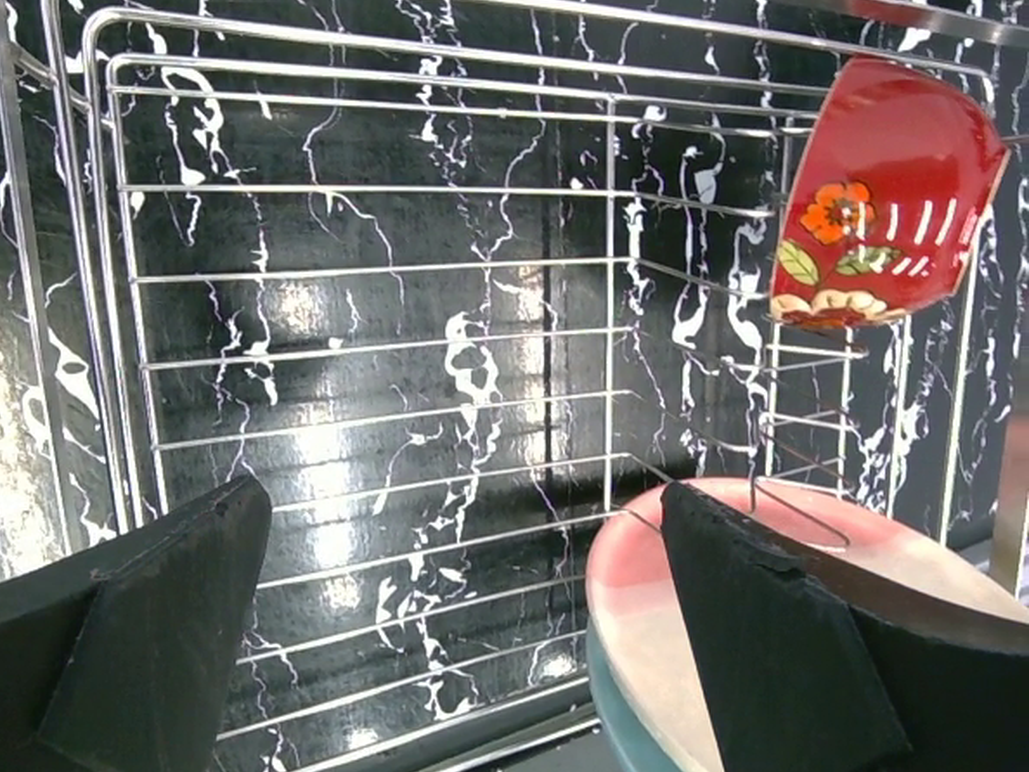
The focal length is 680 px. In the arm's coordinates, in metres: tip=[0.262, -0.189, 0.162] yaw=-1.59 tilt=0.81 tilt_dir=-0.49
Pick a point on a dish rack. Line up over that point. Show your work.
Dish rack: at (511, 402)
Spot straight below the gripper: (316, 394)
Offset right in the image ≈ 0.093 m
Offset up in the image ≈ -0.008 m
Image right, in the arm's axes = (cos(yaw), sin(yaw)) = (cos(-1.59), sin(-1.59)) = (-0.019, -1.000)
Image up, in the arm's axes = (-sin(yaw), cos(yaw)) = (1.000, -0.019)
Move = offset right * image right + offset up * image up = 0.093 * (-0.019, -1.000) + (-0.008) * (1.000, -0.019) = (-0.010, -0.093) m
Target = tip + move = (0.262, -0.189) + (-0.010, -0.093) = (0.252, -0.282) m
Length of the move = sqrt((-0.010)^2 + (-0.093)^2) = 0.094 m
Lined up before moving (within 0.02 m)? 0.094 >= 0.02, so no
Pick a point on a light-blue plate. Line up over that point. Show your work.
Light-blue plate: at (653, 771)
Spot straight below the gripper: (316, 394)
Offset right in the image ≈ 0.090 m
Offset up in the image ≈ -0.122 m
Image right, in the arm's axes = (cos(yaw), sin(yaw)) = (cos(-1.59), sin(-1.59)) = (-0.019, -1.000)
Image up, in the arm's axes = (-sin(yaw), cos(yaw)) = (1.000, -0.019)
Move = offset right * image right + offset up * image up = 0.090 * (-0.019, -1.000) + (-0.122) * (1.000, -0.019) = (-0.124, -0.088) m
Target = tip + move = (0.262, -0.189) + (-0.124, -0.088) = (0.138, -0.277) m
Length of the move = sqrt((-0.124)^2 + (-0.088)^2) = 0.152 m
Lined up before moving (within 0.02 m)? 0.152 >= 0.02, so no
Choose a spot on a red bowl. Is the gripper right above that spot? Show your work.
Red bowl: at (903, 163)
Spot straight below the gripper: (316, 394)
Offset right in the image ≈ 0.198 m
Offset up in the image ≈ 0.096 m
Image right, in the arm's axes = (cos(yaw), sin(yaw)) = (cos(-1.59), sin(-1.59)) = (-0.019, -1.000)
Image up, in the arm's axes = (-sin(yaw), cos(yaw)) = (1.000, -0.019)
Move = offset right * image right + offset up * image up = 0.198 * (-0.019, -1.000) + 0.096 * (1.000, -0.019) = (0.092, -0.200) m
Target = tip + move = (0.262, -0.189) + (0.092, -0.200) = (0.354, -0.389) m
Length of the move = sqrt(0.092^2 + (-0.200)^2) = 0.220 m
Lined up (within 0.02 m)? 0.220 >= 0.02, so no
